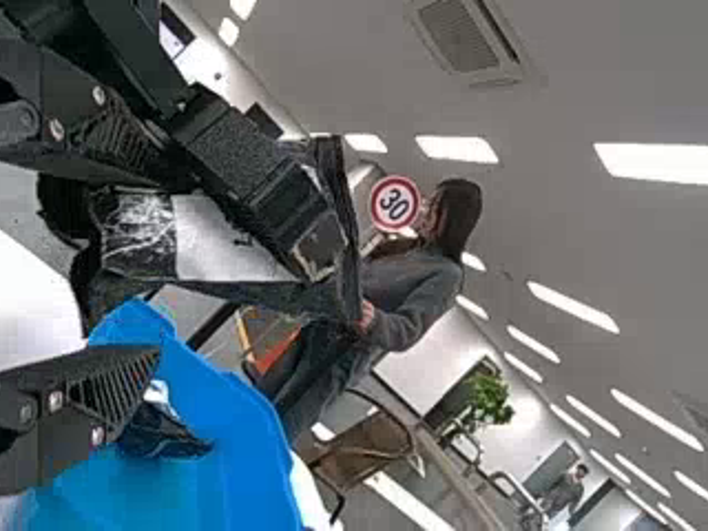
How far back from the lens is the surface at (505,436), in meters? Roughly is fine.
8.02 m
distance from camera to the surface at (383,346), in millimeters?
1517 mm
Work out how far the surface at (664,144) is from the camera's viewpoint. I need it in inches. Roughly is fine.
107 in
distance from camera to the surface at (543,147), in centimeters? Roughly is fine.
361 cm
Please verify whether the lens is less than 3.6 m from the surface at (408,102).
Nope
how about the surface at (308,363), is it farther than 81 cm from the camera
Yep
